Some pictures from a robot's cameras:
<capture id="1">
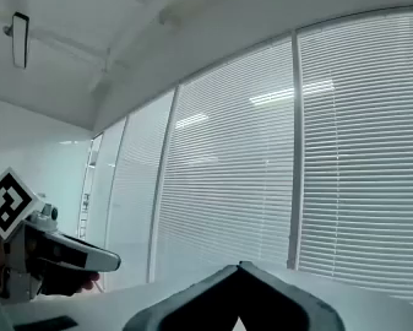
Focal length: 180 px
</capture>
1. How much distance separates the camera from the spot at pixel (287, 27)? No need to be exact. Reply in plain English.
It's about 98 cm away.
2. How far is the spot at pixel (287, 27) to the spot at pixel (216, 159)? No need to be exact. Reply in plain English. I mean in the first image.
It comes to 99 cm.
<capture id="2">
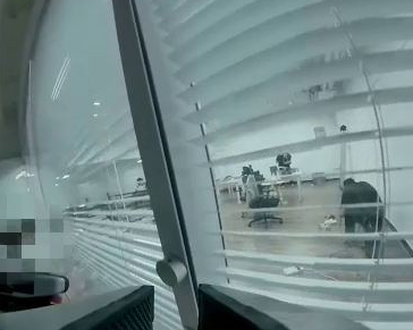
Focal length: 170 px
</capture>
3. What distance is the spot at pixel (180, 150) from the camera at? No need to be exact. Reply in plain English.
Close to 16 cm.
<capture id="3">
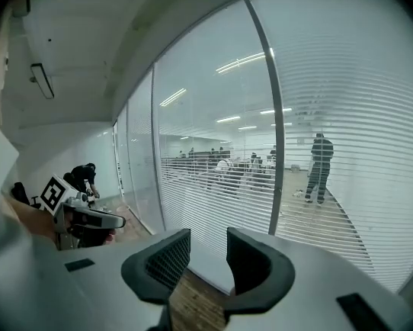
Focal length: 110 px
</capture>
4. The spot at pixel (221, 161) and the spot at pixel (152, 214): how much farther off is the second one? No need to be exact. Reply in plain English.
Around 85 cm deeper.
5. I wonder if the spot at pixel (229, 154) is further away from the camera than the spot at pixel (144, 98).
no
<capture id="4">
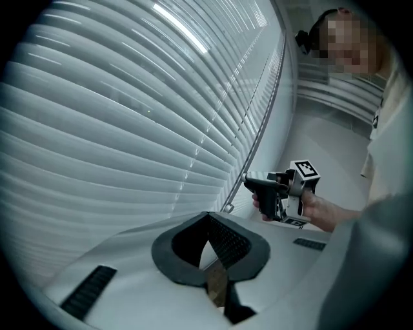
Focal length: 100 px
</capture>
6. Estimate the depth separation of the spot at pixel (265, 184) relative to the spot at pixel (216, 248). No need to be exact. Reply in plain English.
12 cm farther.
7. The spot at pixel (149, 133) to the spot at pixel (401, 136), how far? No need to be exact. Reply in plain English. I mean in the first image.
About 200 cm, straight-line.
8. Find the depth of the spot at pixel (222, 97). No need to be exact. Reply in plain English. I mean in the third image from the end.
14 cm or so.
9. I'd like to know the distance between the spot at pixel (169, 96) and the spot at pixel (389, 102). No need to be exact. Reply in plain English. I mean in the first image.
Looks like 177 cm.
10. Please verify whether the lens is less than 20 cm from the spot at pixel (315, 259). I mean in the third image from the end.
yes
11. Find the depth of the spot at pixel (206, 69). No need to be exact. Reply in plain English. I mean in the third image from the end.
About 15 cm from the camera.
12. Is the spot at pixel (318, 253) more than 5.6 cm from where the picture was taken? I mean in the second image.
yes
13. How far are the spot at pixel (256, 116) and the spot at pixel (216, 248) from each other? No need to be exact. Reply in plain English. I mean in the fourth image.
My estimate is 32 cm.
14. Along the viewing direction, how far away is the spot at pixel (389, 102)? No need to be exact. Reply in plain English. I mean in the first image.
Roughly 54 cm from the viewpoint.
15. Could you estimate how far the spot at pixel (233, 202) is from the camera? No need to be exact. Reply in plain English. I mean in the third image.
Roughly 63 cm.
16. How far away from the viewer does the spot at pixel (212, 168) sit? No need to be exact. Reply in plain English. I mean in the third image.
Roughly 71 cm.
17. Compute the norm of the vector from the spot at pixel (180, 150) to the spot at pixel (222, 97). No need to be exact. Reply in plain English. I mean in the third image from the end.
6 cm
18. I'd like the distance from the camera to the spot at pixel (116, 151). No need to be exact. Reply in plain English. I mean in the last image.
Roughly 8 cm.
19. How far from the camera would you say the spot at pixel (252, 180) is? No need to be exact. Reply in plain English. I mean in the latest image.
Depth: 23 cm.
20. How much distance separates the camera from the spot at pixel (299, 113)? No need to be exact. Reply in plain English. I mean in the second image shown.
I'd estimate 12 cm.
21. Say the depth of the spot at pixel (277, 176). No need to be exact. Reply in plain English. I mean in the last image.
The camera is 20 cm from the spot at pixel (277, 176).
